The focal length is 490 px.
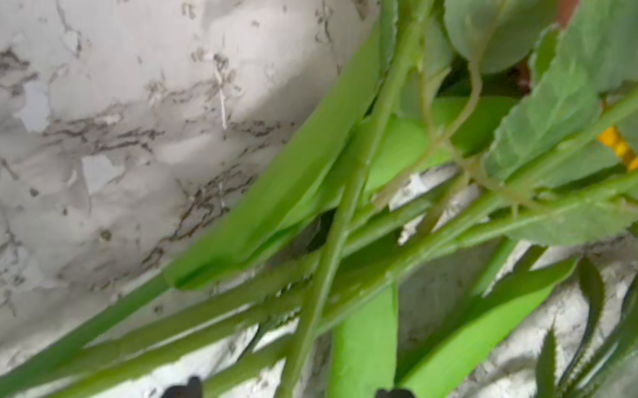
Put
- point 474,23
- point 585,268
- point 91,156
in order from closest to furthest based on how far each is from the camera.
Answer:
point 474,23
point 91,156
point 585,268

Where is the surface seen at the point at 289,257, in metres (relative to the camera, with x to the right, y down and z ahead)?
(-0.009, 0.014, 0.136)

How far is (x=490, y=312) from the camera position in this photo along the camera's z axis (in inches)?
6.11

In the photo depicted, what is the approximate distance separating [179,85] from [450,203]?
0.09 meters

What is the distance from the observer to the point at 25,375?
0.12m

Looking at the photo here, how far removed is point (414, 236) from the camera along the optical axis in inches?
5.34

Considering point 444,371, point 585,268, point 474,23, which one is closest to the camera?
point 474,23

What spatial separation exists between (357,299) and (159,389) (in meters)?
0.06

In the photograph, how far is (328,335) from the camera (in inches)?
6.29

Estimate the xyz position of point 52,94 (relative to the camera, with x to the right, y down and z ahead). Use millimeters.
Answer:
(-73, -27, 126)

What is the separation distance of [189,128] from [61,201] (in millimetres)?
39

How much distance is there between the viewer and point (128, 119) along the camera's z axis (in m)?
0.13

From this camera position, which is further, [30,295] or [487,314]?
[487,314]

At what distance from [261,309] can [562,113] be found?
91 millimetres

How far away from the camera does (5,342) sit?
13.0cm

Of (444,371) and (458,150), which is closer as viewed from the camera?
(458,150)

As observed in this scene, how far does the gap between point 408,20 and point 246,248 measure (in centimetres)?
6.6

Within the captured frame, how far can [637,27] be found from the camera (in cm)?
12.3

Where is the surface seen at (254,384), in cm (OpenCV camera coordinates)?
(-2.0, 5.2, 15.4)

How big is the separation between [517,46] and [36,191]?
0.13 m

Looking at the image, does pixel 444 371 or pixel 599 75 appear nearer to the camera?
pixel 599 75

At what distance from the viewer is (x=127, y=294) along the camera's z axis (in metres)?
0.13

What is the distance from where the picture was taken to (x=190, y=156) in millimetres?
141
